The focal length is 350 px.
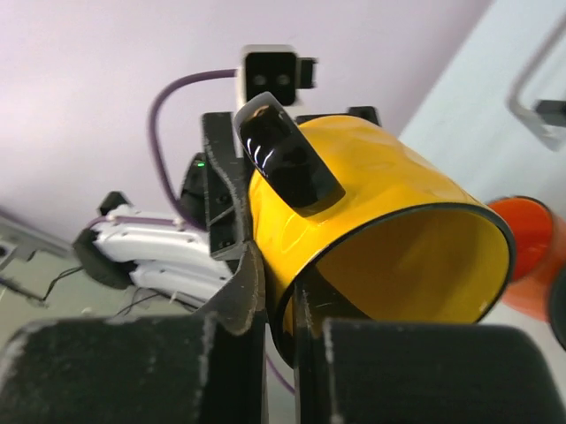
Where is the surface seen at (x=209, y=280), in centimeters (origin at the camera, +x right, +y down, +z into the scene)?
(-11.0, 9.4, 48.7)

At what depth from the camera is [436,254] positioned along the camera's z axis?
6.02 inches

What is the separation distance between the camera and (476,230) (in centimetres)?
13.3

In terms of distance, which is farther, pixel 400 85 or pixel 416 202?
pixel 400 85

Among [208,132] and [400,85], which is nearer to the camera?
[208,132]

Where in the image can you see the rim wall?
(281,300)

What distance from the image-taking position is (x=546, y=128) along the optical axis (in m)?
0.378

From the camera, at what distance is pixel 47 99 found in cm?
64.1

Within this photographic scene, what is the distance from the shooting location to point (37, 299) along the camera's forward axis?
0.760 metres

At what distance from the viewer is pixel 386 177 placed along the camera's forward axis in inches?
4.46

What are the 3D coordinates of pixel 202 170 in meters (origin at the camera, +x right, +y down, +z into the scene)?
(-0.076, -0.039, 0.309)

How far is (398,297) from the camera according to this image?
15.6cm

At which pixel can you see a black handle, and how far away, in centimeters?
(287,154), 9.7 centimeters

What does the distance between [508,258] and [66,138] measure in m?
0.766

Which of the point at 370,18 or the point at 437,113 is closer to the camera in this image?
the point at 437,113

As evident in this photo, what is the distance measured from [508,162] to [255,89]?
1.138 ft

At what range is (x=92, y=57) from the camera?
63.1 centimetres

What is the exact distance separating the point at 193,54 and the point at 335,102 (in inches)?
11.88

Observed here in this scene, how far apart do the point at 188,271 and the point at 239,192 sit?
0.341 metres
